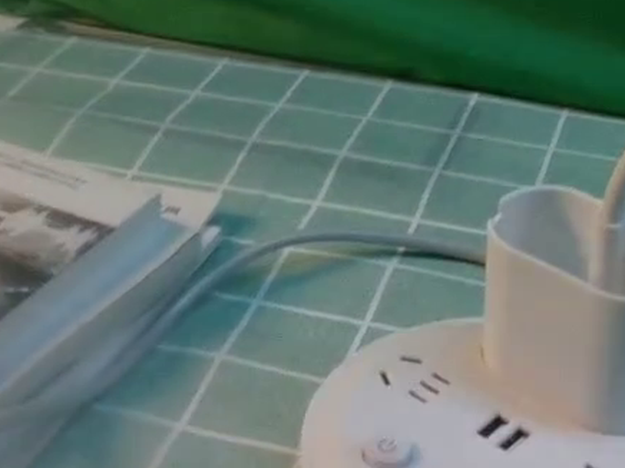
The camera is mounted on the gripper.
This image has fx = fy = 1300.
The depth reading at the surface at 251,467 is 0.458 m.
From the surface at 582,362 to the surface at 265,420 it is 0.122 m.
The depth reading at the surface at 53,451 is 0.468 m.
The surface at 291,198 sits 0.595 m from the camera.
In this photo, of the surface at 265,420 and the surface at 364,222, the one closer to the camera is the surface at 265,420.
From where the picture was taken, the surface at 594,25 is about 0.630 m away.
